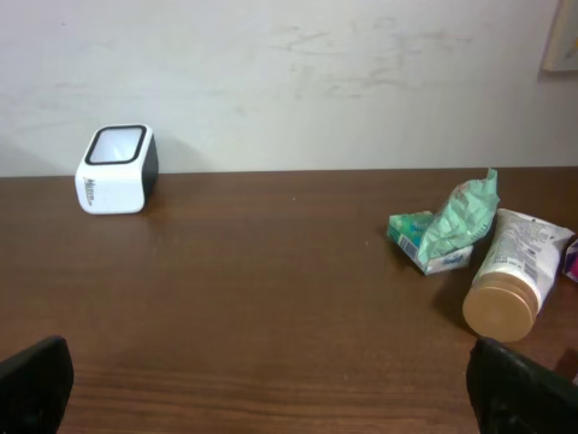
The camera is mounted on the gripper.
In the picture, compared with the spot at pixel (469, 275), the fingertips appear lower.
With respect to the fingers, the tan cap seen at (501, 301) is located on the right.
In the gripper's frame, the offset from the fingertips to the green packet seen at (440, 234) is 160 mm to the right, 93 mm down and 248 mm forward.
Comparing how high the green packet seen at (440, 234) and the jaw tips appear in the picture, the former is higher.
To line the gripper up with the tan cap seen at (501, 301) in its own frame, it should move 179 mm to the right and 110 mm down.
